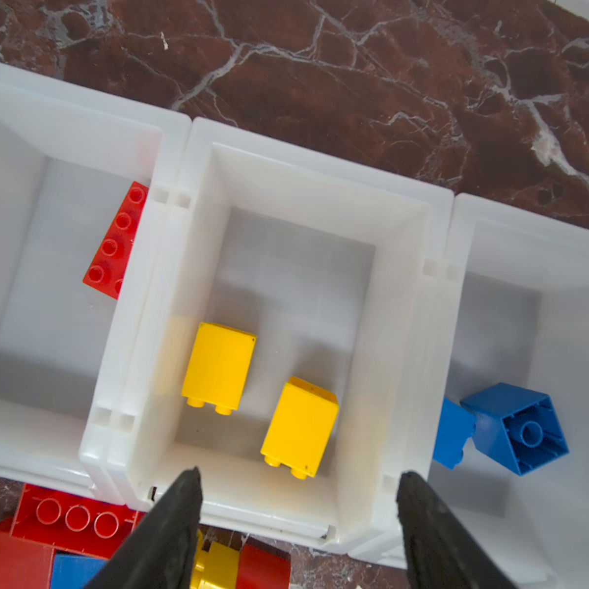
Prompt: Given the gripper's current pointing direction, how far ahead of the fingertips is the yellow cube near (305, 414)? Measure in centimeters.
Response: 7.4 centimeters

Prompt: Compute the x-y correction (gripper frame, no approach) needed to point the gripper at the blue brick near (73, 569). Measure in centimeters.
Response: Left: 12.5 centimeters, down: 12.8 centimeters

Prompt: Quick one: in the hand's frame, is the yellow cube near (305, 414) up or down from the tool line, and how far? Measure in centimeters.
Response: Down: 4.9 centimeters

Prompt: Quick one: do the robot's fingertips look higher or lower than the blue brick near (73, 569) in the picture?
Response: Higher

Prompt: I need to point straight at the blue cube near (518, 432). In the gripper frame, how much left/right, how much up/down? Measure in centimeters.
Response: Right: 12.4 centimeters, down: 5.8 centimeters

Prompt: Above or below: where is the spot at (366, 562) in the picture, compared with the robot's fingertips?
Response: Below

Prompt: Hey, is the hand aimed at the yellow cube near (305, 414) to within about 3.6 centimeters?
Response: No

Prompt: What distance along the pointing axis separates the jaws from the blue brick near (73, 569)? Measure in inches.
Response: 1.7 inches

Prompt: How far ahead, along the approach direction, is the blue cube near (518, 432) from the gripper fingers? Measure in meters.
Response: 0.068 meters

